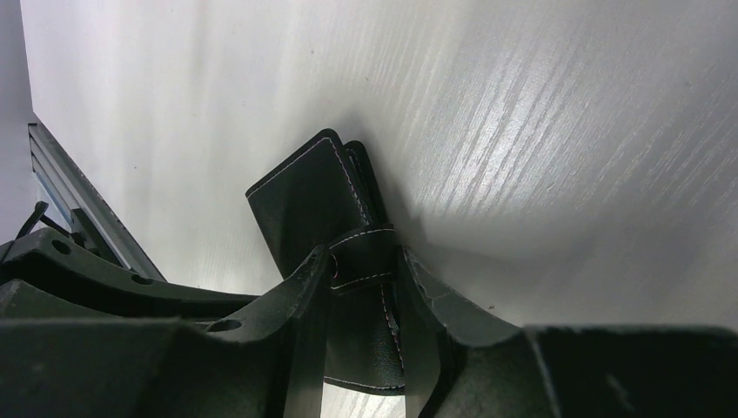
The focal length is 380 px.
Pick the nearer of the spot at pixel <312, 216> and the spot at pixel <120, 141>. The spot at pixel <312, 216>
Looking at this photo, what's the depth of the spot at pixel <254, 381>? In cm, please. Around 5.3 cm
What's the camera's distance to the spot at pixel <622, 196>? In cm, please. Around 10.3 cm
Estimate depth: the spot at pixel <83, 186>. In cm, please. Around 41.5 cm
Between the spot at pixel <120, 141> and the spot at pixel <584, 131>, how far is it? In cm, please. Around 35.2 cm
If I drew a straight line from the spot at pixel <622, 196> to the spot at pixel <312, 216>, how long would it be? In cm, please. Around 11.2 cm
